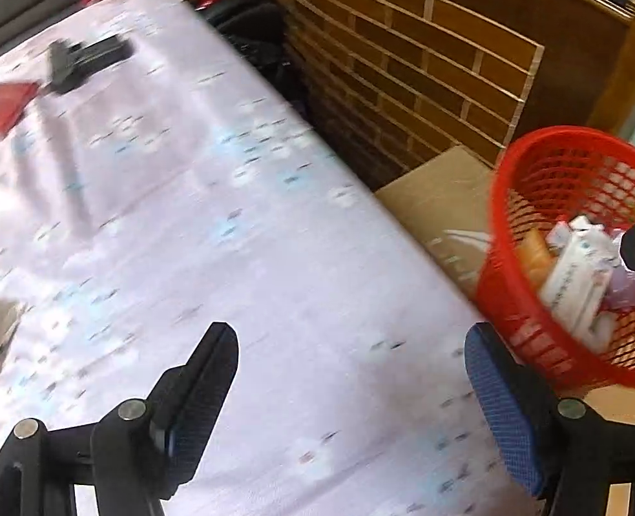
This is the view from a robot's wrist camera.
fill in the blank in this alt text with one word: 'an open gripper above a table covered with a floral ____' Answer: tablecloth
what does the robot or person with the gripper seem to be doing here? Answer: it might be tidying up a table and throwing things in the basket, but the photo doesn't make it certain.
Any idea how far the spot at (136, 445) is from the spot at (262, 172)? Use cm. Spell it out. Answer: Twenty-four centimetres
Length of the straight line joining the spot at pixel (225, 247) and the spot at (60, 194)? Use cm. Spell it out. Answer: Eighteen centimetres
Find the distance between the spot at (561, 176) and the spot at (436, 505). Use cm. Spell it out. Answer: Twenty-seven centimetres
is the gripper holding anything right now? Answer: no, its jaws are open with nothing between them but a view of the cloth.
